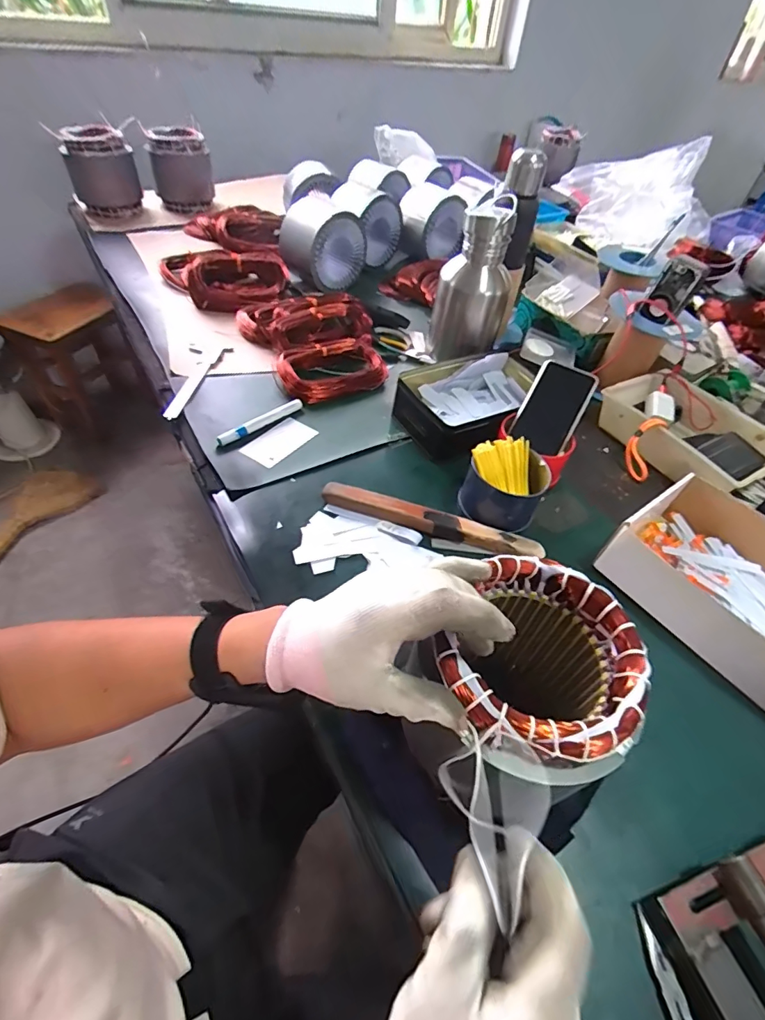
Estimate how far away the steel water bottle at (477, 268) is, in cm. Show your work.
Edges: (493, 198), (459, 359)
Real span across the line of sight ≈ 27.7 cm
Span in pixels = sqrt((493 - 459)^2 + (359 - 198)^2) = 165 px
Focal length ≈ 460 px
Distance from the camera = focal length * real span / span in pixels = 460 * 27.7 / 165 = 77.2 cm
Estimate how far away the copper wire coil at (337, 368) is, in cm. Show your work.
Edges: (277, 382), (383, 361)
Real span across the line of sight ≈ 18.0 cm
Span in pixels = sqrt((383 - 277)^2 + (382 - 361)^2) = 108 px
Distance from the camera = focal length * real span / span in pixels = 460 * 18.0 / 108 = 76.7 cm
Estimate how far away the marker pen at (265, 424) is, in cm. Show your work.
Edges: (216, 444), (302, 403)
Real span across the line of sight ≈ 13.9 cm
Span in pixels = sqrt((302 - 216)^2 + (444 - 403)^2) = 95 px
Distance from the camera = focal length * real span / span in pixels = 460 * 13.9 / 95 = 67.3 cm
